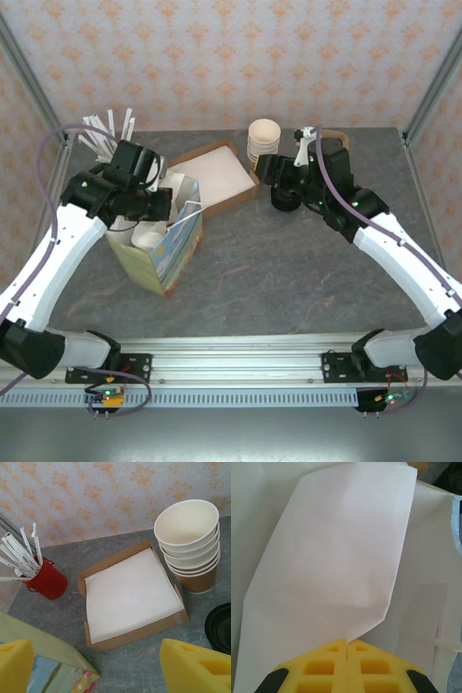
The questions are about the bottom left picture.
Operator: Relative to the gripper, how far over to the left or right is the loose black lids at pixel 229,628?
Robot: 21.0 centimeters right
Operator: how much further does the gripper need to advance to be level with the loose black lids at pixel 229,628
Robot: 16.0 centimeters
